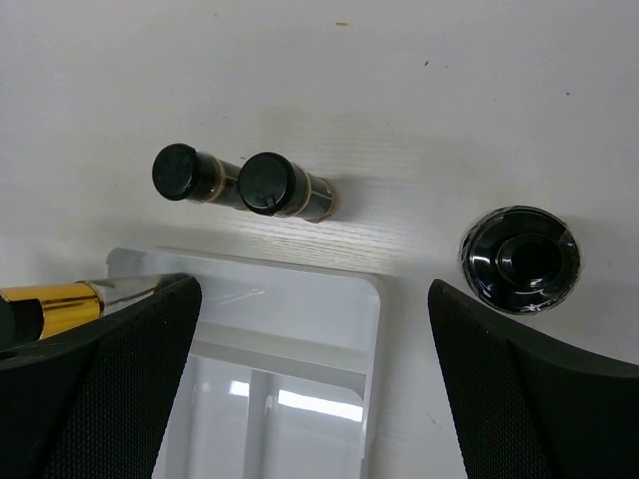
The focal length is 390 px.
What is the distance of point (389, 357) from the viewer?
0.329 m

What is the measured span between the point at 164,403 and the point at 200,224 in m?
0.290

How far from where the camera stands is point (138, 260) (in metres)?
0.407

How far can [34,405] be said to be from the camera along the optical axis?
0.220 feet

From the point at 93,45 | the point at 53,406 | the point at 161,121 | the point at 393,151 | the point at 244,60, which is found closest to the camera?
the point at 53,406

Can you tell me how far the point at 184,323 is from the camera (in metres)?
0.133

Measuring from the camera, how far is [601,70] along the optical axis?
28.5cm

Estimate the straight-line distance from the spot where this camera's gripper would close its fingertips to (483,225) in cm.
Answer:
10.9

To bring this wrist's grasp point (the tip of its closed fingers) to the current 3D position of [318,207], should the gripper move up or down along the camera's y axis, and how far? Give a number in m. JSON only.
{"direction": "up", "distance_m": 0.042}

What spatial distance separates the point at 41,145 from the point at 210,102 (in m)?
0.238

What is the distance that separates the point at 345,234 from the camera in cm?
34.3

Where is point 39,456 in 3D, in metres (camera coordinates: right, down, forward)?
(-0.053, 0.040, 0.071)

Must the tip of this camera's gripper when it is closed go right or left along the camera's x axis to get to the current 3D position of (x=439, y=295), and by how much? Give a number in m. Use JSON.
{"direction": "right", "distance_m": 0.043}

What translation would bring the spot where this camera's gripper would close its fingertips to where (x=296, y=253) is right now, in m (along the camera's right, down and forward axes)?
(-0.024, -0.003, 0.208)

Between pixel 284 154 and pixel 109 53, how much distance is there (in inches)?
9.89

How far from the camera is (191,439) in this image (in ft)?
1.256

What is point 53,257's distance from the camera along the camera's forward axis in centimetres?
45.2

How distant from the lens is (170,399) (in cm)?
12.3

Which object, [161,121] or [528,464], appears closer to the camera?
[528,464]

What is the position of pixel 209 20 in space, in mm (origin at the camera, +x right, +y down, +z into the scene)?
(-121, -219, 393)

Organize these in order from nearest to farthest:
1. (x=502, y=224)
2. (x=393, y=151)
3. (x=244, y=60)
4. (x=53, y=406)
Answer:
(x=53, y=406)
(x=502, y=224)
(x=393, y=151)
(x=244, y=60)

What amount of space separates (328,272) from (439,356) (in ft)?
0.705

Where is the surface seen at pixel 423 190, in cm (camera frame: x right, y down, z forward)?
(7.9, -3.8, 32.3)

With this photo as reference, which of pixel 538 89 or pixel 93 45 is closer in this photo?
pixel 538 89

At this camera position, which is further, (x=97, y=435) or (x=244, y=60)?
(x=244, y=60)

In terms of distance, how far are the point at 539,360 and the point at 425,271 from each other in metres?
0.251

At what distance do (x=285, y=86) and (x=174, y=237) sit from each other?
18.7cm
